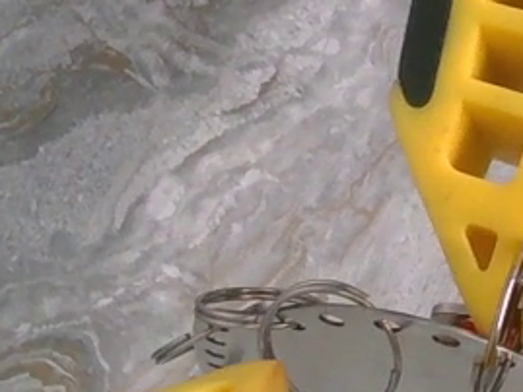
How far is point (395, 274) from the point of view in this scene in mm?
375

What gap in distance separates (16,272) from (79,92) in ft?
0.317

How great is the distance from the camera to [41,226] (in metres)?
0.380

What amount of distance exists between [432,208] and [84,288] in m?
0.281

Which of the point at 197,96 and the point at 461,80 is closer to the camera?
the point at 461,80

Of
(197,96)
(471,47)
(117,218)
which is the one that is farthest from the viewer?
(197,96)

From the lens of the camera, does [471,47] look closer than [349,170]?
Yes

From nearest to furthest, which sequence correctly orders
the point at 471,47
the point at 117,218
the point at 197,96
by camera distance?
the point at 471,47 < the point at 117,218 < the point at 197,96

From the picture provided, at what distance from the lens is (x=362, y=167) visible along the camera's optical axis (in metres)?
0.398

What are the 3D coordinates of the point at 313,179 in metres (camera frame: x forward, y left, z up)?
(0.394, -0.027, 0.009)

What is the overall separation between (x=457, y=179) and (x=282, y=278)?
0.270 metres

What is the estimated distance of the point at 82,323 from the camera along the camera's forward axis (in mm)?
362

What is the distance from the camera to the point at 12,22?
0.425 metres

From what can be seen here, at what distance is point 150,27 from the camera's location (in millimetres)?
428

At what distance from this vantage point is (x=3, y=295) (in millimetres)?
366

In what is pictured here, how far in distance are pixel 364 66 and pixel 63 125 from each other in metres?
0.160

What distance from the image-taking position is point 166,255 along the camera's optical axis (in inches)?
14.78

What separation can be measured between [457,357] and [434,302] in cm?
25.8

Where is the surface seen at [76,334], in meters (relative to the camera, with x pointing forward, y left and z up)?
(0.360, 0.078, -0.060)

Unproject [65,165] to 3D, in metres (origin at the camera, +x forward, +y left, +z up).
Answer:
(0.392, 0.093, 0.016)

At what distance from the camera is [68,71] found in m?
0.414

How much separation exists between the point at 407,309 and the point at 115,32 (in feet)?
0.702
